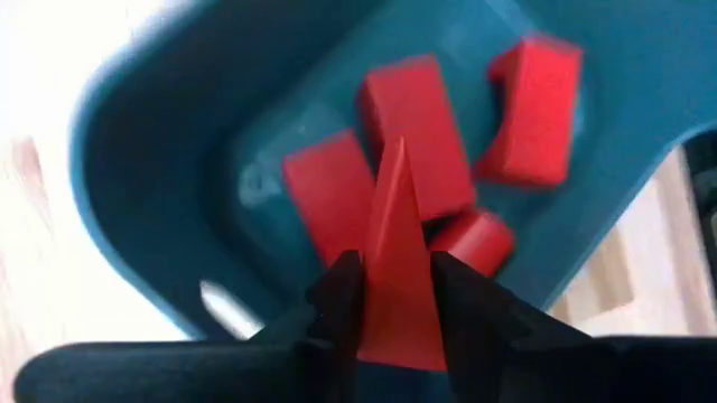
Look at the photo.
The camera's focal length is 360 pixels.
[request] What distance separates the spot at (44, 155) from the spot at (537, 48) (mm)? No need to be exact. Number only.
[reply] 217
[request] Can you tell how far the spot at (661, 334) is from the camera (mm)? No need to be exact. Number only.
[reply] 206
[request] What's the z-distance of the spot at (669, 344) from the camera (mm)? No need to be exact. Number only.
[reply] 35
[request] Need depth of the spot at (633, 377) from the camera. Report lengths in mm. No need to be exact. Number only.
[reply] 36
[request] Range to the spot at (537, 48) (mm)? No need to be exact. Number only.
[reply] 164
